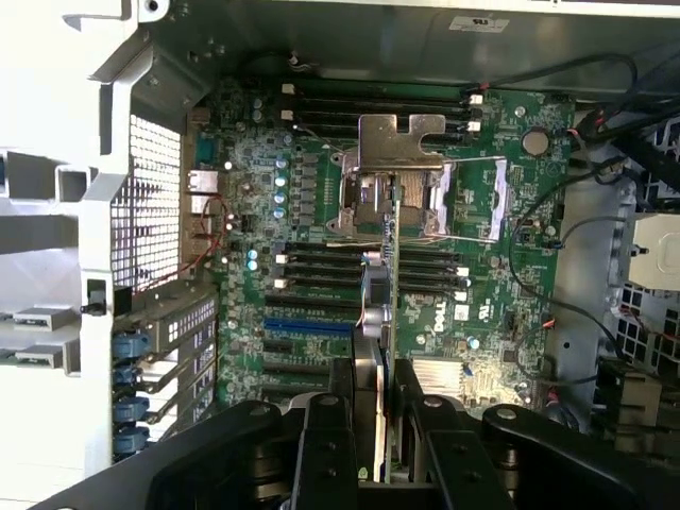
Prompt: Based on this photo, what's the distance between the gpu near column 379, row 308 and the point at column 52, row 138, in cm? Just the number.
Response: 38.2

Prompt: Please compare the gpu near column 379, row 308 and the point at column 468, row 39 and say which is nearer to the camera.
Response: gpu near column 379, row 308

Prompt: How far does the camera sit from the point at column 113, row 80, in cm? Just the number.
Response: 21.5

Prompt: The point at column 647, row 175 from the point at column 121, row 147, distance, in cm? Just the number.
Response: 37.3

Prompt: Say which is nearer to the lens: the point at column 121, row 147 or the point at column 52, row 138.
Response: point at column 121, row 147

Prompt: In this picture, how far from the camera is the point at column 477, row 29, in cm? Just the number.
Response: 23.3

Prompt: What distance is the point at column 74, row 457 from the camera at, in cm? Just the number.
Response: 40.9

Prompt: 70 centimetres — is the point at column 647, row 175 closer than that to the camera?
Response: Yes

